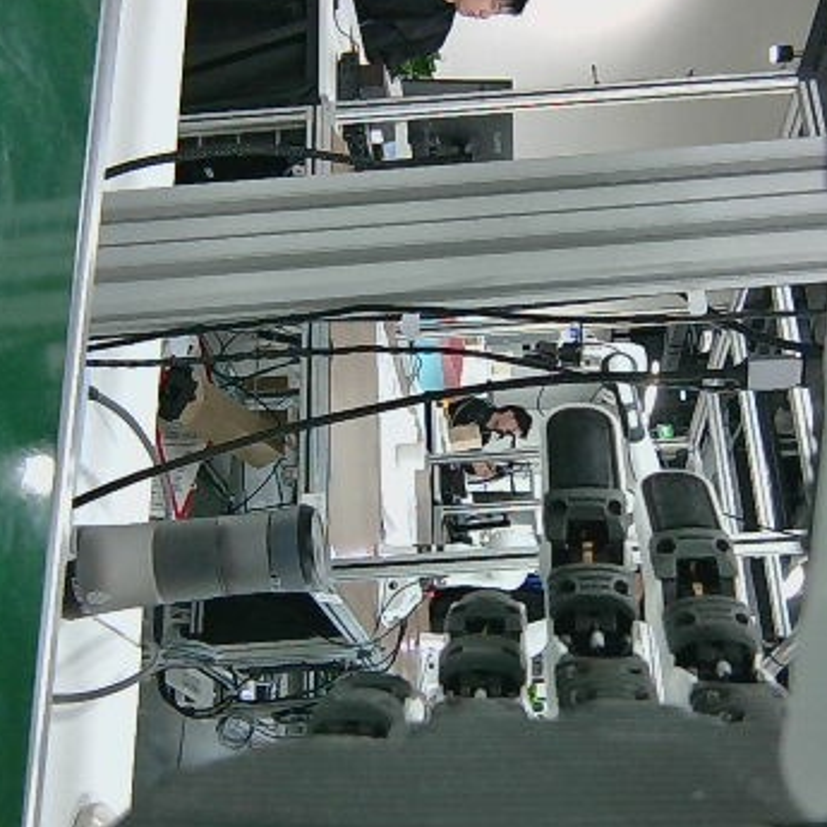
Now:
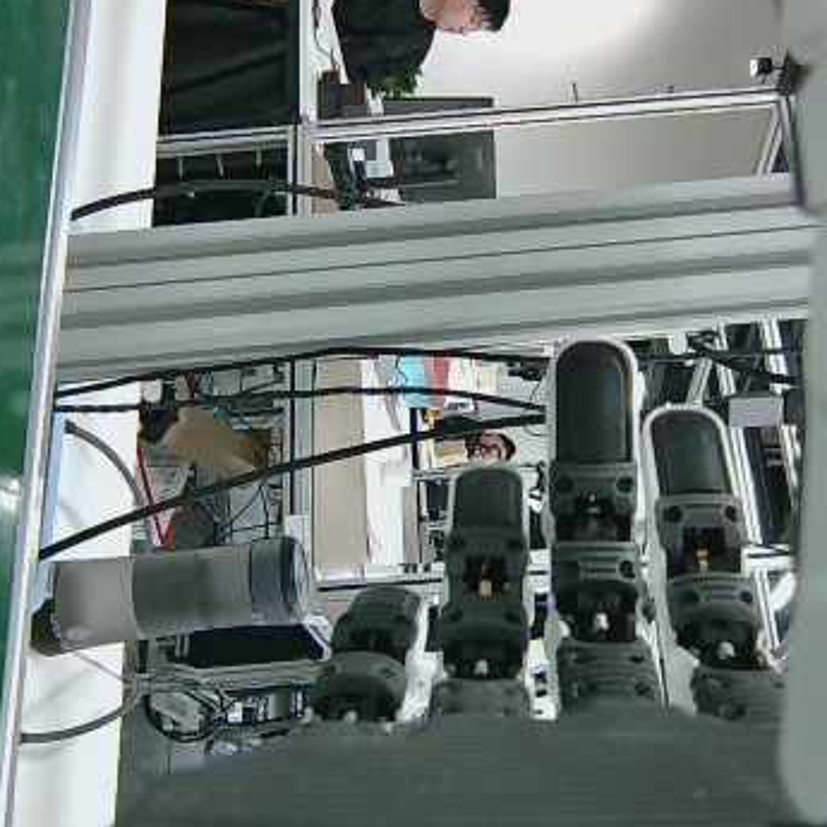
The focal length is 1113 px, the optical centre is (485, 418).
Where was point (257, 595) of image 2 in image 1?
[276, 562]
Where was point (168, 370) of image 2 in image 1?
[196, 326]
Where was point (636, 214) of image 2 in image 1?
[656, 177]
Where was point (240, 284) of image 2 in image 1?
[266, 241]
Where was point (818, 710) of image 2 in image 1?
on the gripper
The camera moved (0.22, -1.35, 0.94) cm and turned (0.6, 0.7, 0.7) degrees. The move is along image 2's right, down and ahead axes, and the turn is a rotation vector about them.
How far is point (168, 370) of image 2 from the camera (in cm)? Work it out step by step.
Same point in image 1: (196, 326)
Lens distortion: small
Corrected for the turn = (196, 326) rotated by (-0.6, -0.7, -0.7) degrees = (181, 341)
Shift in y = 341 - 370 = -29 px
Pixels from centre = 341 - 418 = -77 px
Depth = (focal length * move down - pixels from centre * move ahead) / shift = (1113 * (-1.35) - (-77) * 0.94) / (-29) = (-1502.55 - (-72.38)) / (-29) = -1430.17 / (-29) = 49.3 cm
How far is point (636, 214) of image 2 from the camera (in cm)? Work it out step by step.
Same point in image 1: (656, 177)
Lens distortion: small
Corrected for the turn = (656, 177) rotated by (-0.6, -0.7, -0.7) degrees = (639, 188)
Shift in y = 188 - 214 = -26 px
Pixels from centre = 188 - 418 = -230 px
Depth = (focal length * move down - pixels from centre * move ahead) / shift = (1113 * (-1.35) - (-230) * 0.94) / (-26) = (-1502.55 - (-216.2)) / (-26) = -1286.35 / (-26) = 49.5 cm
